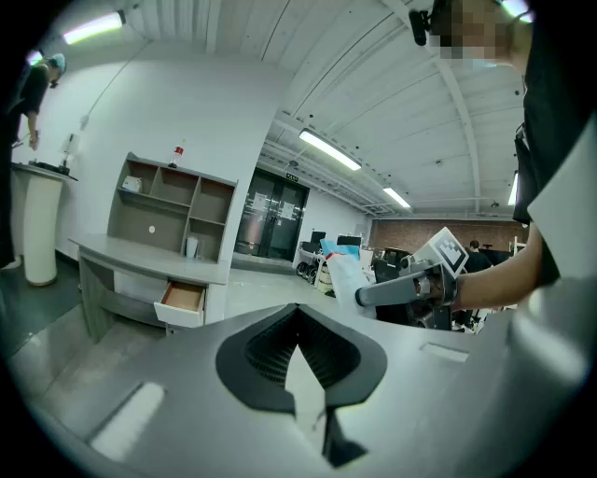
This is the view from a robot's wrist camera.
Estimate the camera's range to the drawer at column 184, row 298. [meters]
0.570 meters
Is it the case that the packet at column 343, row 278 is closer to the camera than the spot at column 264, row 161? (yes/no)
Yes
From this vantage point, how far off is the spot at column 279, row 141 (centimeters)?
268.4 centimeters
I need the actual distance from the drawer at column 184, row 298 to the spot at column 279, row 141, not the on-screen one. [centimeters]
316.8 centimeters
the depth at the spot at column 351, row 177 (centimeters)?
351.9 centimeters
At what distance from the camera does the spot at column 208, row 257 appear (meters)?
0.964 meters
